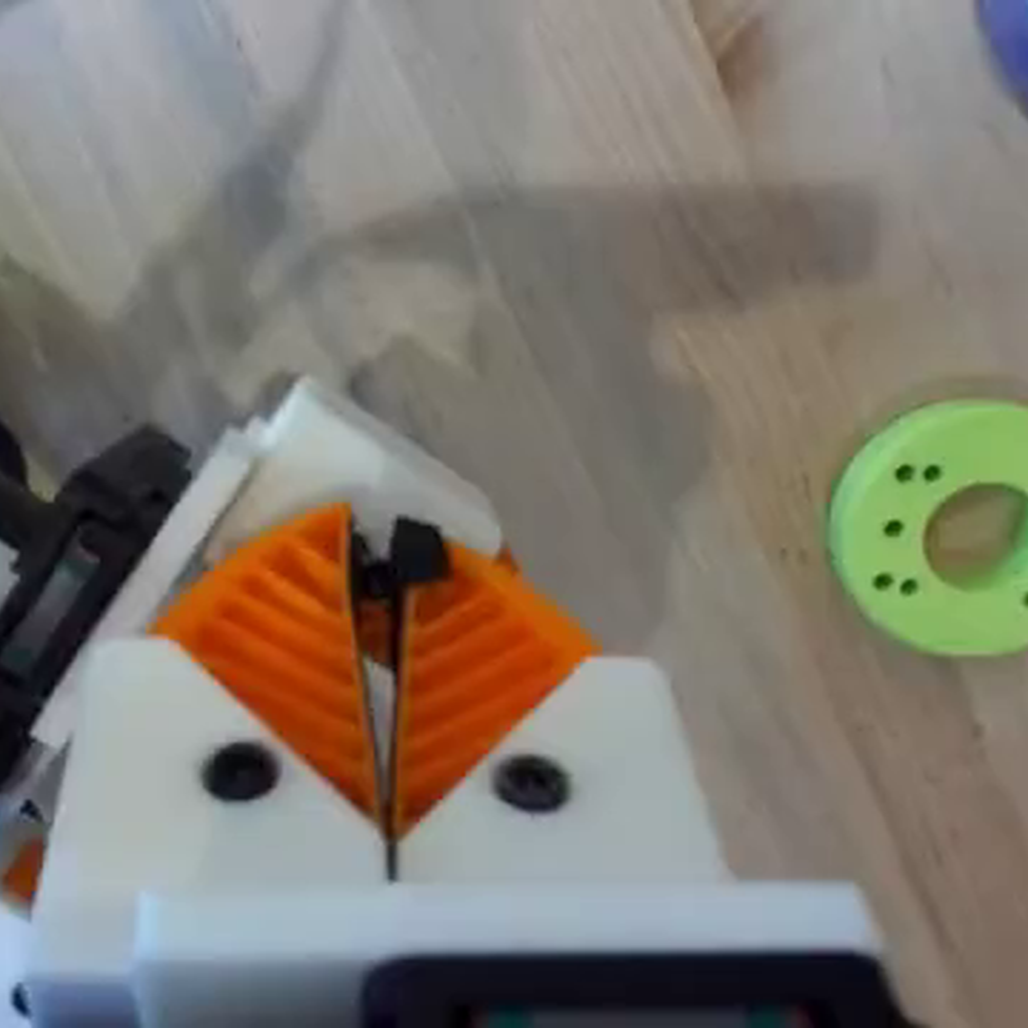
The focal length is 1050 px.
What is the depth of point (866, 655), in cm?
38.2
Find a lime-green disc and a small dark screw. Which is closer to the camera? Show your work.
Lime-green disc: pixel (963, 444), depth ≈ 34.1 cm
Small dark screw: pixel (532, 786), depth ≈ 13.6 cm
Compare the depths: 13.6 < 34.1
Closer to the camera: small dark screw
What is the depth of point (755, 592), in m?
0.381
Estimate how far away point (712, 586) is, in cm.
38.3
